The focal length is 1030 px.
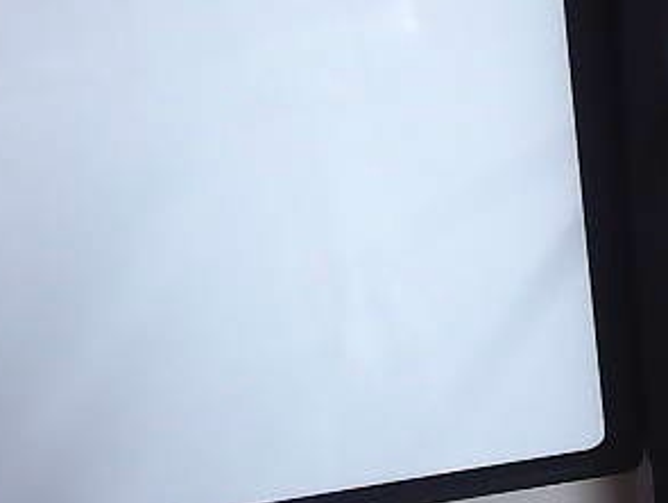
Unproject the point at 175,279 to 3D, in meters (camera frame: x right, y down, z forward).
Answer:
(-0.065, 0.012, 0.429)

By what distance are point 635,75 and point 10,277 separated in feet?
0.85

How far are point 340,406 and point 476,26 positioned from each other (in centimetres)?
18.0

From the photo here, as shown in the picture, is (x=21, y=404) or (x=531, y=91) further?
(x=21, y=404)

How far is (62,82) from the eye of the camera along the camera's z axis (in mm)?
389

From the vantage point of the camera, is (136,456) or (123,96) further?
(136,456)

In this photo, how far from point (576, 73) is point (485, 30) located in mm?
39

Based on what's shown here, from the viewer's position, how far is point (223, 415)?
0.46 metres

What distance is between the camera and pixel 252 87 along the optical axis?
39.2 centimetres

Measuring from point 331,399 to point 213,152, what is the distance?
0.13 meters

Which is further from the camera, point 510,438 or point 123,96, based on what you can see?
point 510,438

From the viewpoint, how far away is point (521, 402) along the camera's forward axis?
46.2 cm

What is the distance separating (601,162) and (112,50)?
0.632 feet

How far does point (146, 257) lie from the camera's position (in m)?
0.42

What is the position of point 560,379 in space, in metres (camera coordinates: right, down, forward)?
(0.102, 0.058, 0.457)

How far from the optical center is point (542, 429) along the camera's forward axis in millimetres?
469

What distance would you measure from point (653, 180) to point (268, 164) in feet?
0.50

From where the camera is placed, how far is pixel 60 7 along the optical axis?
377mm

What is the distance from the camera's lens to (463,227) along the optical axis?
1.380 ft

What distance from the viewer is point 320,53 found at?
0.39m

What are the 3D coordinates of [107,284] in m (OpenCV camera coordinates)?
(-0.092, 0.013, 0.429)
